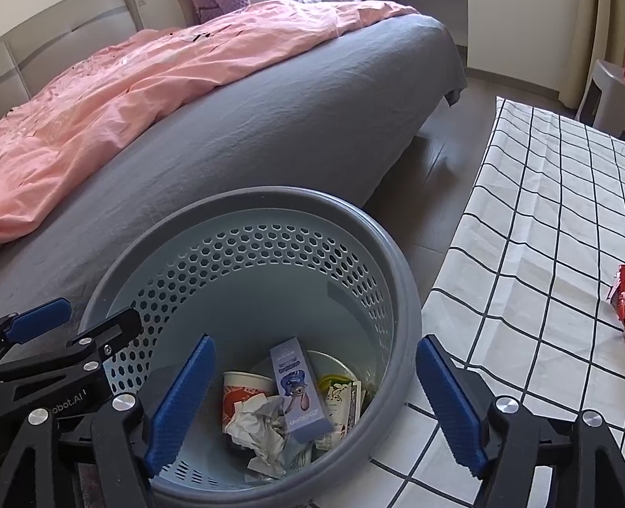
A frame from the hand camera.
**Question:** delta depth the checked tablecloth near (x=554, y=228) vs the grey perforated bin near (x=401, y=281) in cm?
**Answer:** 3.4

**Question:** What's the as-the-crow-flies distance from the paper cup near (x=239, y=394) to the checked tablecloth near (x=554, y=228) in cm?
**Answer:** 38.7

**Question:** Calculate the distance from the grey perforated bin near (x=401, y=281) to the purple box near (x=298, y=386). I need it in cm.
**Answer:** 22.5

